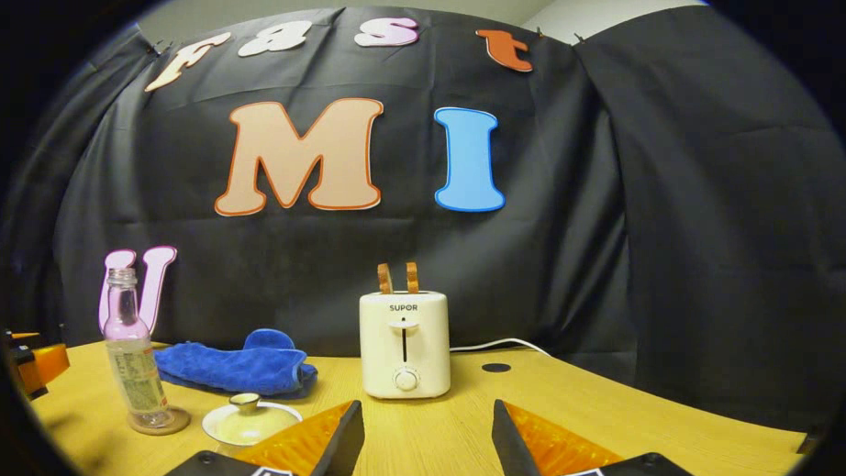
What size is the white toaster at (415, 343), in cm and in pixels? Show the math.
Physical size ≈ 12.4 cm
Edge pixels: (361, 346), (449, 342)
Size in the image = √((449 − 361)² + (346 − 342)²) = 88 px
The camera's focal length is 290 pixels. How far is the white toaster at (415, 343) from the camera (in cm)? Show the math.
Depth = focal length × physical size / size in the image = 290 × 12.4 / 88 = 40.9 cm
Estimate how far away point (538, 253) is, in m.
0.65
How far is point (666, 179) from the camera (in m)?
0.50
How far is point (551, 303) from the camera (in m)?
0.66
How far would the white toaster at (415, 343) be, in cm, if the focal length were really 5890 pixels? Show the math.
Depth = focal length × physical size / size in the image = 5890 × 12.4 / 88 = 830.0 cm
